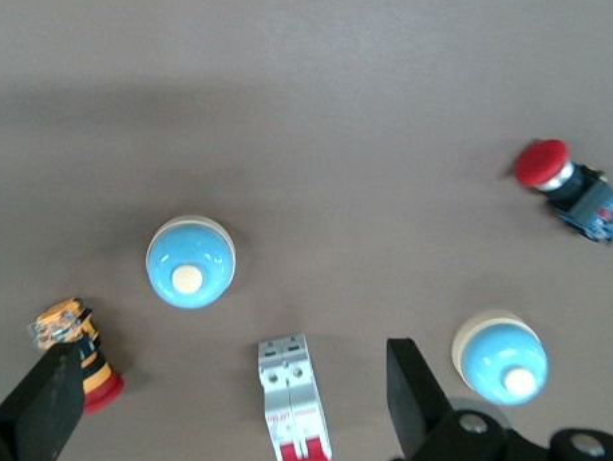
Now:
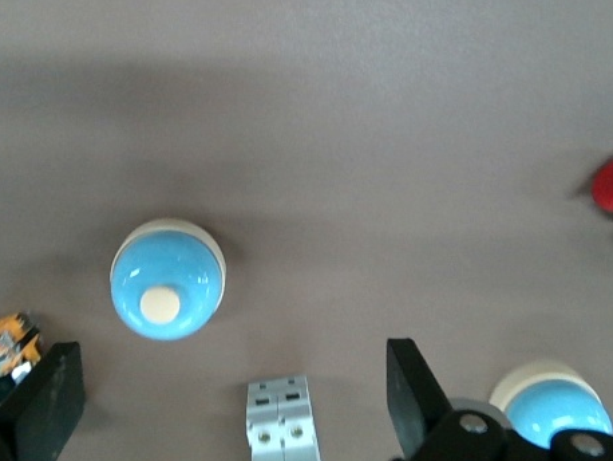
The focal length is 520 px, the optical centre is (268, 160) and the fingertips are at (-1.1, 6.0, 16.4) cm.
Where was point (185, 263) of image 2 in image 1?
[203, 247]
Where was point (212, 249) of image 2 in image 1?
[223, 237]
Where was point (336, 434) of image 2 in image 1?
[332, 380]
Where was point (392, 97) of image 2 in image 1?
[356, 108]
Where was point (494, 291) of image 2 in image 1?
[448, 257]
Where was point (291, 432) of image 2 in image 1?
[293, 373]
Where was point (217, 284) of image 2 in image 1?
[229, 264]
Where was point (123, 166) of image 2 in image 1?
[150, 176]
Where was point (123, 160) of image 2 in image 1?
[150, 170]
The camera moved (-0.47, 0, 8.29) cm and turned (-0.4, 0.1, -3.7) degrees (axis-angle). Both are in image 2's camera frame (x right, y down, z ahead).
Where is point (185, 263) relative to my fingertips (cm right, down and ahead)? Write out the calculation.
In image 1: (203, 247)
Lens distortion: small
Corrected for the turn = (203, 247) rotated by (0.4, -0.1, 3.7) degrees = (197, 239)
Parallax in y = 239 - 263 = -24 px
Pixels from centre = 239 - 160 = 79 px
Depth = (focal length * move down - pixels from centre * move ahead) / parallax = (520 * 0 - 79 * 8.29) / (-24) = (0 - 654.91) / (-24) = -654.91 / (-24) = 27.3 cm
Right of the camera = (x - centre x) * depth / focal length = (185 - 268) * 27.3 / 520 = -4.4 cm
Down from the camera = (y - centre y) * depth / focal length = (263 - 160) * 27.3 / 520 = 5.4 cm
Offset = (right, down, depth) - fingertips = (-4.4, 5.4, 27.3) - (-1.1, 6.0, 16.4) = (-3.3, -0.6, 10.9) cm
If I closed now, would that point be between the fingertips? no
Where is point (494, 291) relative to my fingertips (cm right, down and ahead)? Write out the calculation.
In image 1: (448, 257)
Lens distortion: small
Corrected for the turn = (448, 257) rotated by (0.4, -0.1, 3.7) degrees = (440, 265)
Parallax in x = 440 - 494 = -54 px
Pixels from centre = 440 - 268 = 172 px
Depth = (focal length * move right - pixels from centre * move ahead) / parallax = (520 * (-0.47) - 172 * 8.29) / (-54) = (-244.4 - 1425.88) / (-54) = -1670.28 / (-54) = 30.9 cm
Right of the camera: about 13.6 cm
Down from the camera: about 7.9 cm
Offset = (right, down, depth) - fingertips = (13.6, 7.9, 30.9) - (-1.1, 6.0, 16.4) = (14.7, 1.9, 14.5) cm
If I closed now, would that point be between the fingertips? no
